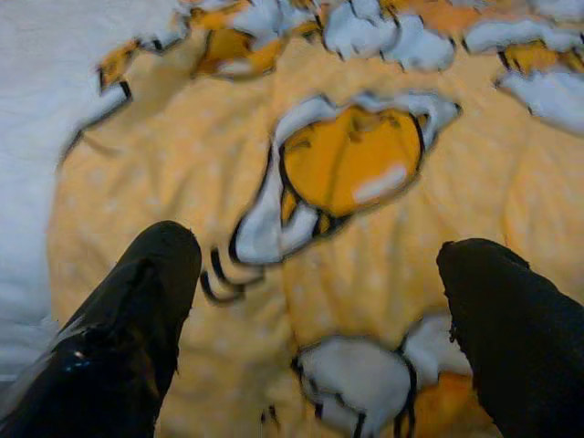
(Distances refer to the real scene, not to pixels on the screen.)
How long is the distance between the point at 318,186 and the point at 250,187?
5.5cm

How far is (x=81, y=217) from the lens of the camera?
0.932ft

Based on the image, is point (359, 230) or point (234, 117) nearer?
point (359, 230)

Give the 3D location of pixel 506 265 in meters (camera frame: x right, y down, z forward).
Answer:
(0.047, 0.010, 0.081)

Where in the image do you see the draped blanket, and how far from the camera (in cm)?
(348, 174), 30.2 cm

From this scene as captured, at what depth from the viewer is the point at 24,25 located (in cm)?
56.5

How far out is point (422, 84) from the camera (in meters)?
0.385

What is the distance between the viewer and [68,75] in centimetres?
44.7

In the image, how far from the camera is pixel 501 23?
48.9 cm

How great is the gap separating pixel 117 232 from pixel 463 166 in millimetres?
280

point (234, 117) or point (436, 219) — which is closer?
point (436, 219)

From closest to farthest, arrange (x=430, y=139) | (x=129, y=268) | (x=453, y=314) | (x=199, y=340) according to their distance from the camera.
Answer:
1. (x=129, y=268)
2. (x=453, y=314)
3. (x=199, y=340)
4. (x=430, y=139)

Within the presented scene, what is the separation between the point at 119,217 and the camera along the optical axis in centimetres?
28.3

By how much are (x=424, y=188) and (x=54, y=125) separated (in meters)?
0.362

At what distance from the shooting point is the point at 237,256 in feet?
0.898

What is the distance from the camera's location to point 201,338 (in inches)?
10.47

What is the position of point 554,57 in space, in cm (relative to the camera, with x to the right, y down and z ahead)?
(29.4, -18.1, 41.6)

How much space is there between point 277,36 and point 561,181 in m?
0.340
